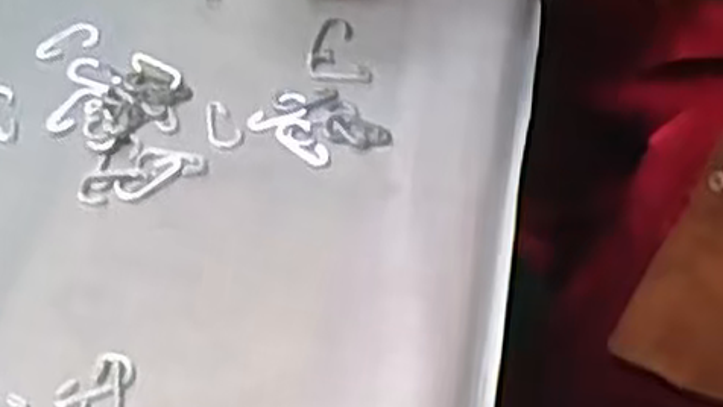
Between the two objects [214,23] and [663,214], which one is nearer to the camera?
[214,23]

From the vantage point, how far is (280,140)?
619mm

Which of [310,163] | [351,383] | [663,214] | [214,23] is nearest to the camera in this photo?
[351,383]

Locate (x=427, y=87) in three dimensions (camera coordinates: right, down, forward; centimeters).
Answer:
(3.7, -6.5, 64.2)

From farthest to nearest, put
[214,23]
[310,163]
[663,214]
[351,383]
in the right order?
[663,214]
[214,23]
[310,163]
[351,383]

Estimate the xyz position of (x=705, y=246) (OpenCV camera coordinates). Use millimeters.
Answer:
(204, 26, 684)

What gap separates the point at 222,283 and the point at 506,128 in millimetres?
185

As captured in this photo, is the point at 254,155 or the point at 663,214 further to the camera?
the point at 663,214

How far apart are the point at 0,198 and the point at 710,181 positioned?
41.5cm

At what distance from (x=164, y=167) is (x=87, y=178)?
0.131ft

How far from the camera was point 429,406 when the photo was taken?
1.718ft

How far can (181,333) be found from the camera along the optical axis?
1.778ft

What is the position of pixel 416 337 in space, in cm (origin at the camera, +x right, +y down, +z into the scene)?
(2.6, 6.3, 54.5)

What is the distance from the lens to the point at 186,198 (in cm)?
59.0

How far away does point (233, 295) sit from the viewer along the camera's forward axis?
55.4cm

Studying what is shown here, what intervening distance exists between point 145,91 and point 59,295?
13.0 centimetres

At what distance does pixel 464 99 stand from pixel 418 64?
0.036m

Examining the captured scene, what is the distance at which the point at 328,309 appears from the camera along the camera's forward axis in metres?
0.553

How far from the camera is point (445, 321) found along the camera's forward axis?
1.809 ft

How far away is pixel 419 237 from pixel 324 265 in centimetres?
5.1

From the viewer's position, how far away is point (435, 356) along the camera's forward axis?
21.23 inches

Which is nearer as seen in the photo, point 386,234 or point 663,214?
point 386,234

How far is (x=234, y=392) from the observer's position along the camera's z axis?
52.6 centimetres
